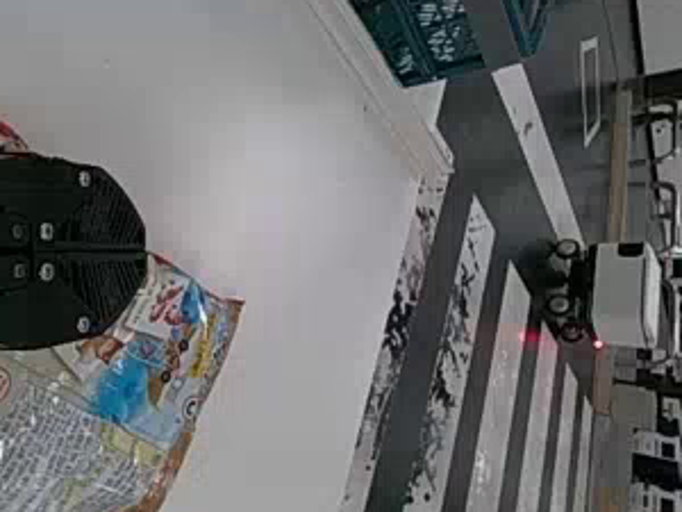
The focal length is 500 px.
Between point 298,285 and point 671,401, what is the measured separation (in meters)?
8.85

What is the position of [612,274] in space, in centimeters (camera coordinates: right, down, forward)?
(206.0, 13.7, 394.5)

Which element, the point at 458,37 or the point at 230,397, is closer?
the point at 230,397

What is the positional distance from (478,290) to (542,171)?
5.427 ft

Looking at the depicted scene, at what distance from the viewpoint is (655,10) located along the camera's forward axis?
23.615 feet

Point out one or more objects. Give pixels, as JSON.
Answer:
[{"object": "bag", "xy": [71, 449]}]

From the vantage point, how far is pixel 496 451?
3121 mm

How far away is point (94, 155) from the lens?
27.9 centimetres

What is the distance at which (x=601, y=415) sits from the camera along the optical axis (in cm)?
584.9

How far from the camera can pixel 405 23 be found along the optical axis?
1.490ft

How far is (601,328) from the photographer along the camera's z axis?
396.4 cm

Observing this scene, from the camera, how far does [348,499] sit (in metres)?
1.82

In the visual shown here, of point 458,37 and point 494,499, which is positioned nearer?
point 458,37

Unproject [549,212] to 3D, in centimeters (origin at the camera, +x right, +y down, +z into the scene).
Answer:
(169.8, -35.8, 421.2)

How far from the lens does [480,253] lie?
2.92 metres

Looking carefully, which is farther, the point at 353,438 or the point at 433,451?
the point at 433,451

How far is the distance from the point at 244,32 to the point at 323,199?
6.20 inches

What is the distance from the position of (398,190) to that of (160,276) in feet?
1.12
